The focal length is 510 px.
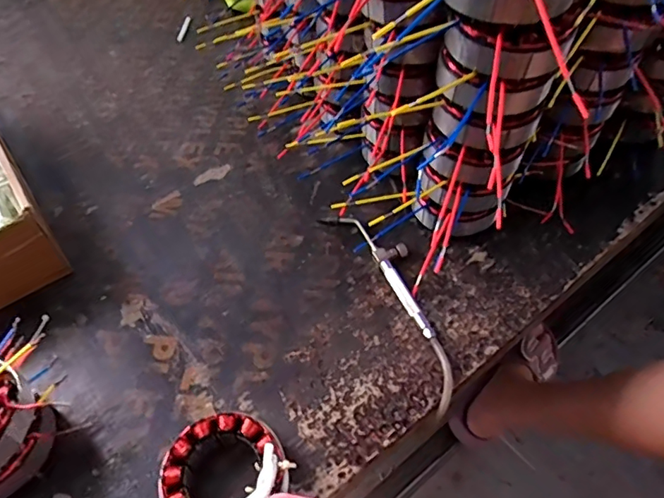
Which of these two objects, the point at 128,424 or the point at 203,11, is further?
the point at 203,11

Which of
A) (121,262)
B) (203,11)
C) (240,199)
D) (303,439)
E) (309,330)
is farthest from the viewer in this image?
(203,11)

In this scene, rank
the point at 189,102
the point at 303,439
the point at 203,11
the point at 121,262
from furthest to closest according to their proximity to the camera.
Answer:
the point at 203,11 > the point at 189,102 > the point at 121,262 > the point at 303,439

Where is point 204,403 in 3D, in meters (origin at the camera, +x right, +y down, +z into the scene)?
(-0.107, 0.129, 0.419)

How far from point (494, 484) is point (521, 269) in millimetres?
560

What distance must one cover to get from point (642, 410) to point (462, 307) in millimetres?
228

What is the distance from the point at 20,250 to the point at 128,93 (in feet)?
1.095

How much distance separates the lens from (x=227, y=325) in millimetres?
467

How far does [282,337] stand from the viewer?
18.02 inches

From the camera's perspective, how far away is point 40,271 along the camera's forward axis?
18.75 inches

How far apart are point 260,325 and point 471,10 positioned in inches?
12.01

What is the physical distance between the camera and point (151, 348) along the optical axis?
454 millimetres

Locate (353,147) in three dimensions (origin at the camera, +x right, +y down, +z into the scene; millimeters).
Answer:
(24, -120, 597)

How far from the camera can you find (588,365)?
996 millimetres

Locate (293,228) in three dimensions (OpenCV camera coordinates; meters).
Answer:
(-0.042, -0.021, 0.538)

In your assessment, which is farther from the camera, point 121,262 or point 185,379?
point 121,262

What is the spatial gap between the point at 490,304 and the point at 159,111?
48.9 centimetres

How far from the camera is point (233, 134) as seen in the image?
2.100 feet

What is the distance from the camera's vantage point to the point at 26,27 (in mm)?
823

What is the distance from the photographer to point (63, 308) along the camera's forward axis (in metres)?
0.481

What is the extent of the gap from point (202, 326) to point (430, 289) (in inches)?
8.55

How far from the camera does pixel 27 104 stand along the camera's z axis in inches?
27.12
